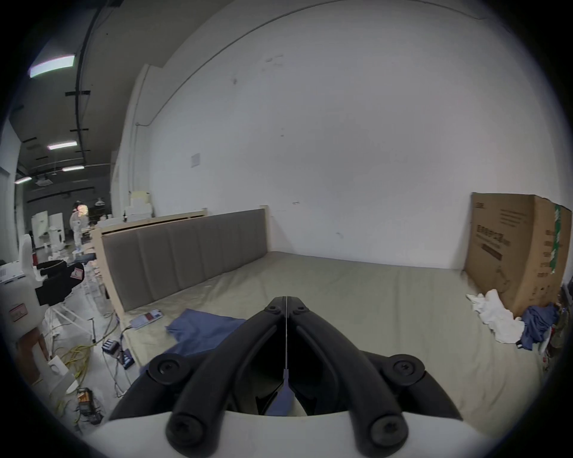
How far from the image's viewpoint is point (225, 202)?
1.65 metres

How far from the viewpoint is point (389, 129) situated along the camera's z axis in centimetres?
82.6

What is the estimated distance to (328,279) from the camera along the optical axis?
2.795 feet

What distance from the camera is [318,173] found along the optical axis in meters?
1.14

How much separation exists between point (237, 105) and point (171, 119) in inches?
71.65

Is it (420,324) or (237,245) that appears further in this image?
(237,245)

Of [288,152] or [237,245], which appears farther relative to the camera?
[288,152]

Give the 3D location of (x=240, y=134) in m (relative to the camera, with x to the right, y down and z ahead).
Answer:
(-0.433, -0.910, 1.414)

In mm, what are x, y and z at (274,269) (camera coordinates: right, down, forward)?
(-71, 249, 1025)

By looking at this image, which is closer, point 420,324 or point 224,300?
point 420,324

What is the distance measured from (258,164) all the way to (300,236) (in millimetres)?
707

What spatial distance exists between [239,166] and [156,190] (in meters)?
2.38

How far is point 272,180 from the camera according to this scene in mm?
1332

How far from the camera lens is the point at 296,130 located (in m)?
1.15

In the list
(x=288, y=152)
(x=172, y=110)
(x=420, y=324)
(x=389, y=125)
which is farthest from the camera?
(x=172, y=110)

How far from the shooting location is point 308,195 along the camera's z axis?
120.4 centimetres

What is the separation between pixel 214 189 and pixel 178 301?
134.2 cm

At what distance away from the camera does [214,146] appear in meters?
1.62

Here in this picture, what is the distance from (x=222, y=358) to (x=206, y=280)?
3.144ft

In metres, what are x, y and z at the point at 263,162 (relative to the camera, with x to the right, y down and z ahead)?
(-0.194, -0.568, 1.345)

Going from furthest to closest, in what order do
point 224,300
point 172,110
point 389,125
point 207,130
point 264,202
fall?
point 172,110 → point 207,130 → point 264,202 → point 389,125 → point 224,300

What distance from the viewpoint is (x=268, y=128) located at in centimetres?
126.1

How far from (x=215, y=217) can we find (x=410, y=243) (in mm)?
1223
